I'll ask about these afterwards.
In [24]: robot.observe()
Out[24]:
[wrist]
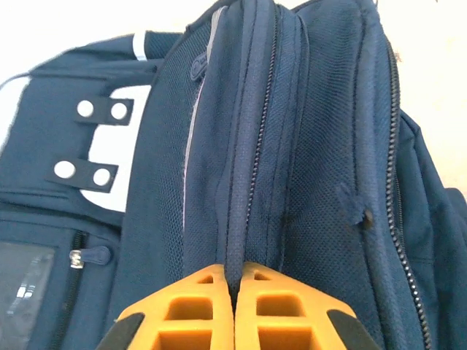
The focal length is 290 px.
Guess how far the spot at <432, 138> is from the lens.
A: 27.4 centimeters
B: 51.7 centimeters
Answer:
A
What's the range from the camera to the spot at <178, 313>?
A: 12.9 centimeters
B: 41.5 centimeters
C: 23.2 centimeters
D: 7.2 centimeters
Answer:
D
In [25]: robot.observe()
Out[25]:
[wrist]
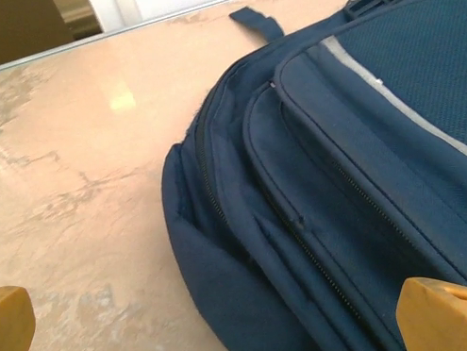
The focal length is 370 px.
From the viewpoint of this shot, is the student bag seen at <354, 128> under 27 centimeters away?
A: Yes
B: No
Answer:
A
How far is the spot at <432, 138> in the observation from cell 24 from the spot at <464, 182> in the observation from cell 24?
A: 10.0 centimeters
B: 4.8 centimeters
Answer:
B
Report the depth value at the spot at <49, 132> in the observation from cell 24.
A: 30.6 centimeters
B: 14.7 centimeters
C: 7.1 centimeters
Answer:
A
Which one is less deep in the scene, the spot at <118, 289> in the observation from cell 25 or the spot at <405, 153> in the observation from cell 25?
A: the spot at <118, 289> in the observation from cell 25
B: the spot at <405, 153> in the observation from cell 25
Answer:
B
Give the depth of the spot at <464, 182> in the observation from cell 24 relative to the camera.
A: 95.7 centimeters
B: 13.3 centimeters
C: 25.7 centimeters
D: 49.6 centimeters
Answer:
C
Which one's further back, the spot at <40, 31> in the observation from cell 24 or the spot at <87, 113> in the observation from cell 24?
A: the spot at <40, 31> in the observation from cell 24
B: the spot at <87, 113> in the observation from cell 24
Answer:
A
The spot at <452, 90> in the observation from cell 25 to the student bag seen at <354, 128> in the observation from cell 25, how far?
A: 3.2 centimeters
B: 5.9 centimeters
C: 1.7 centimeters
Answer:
B
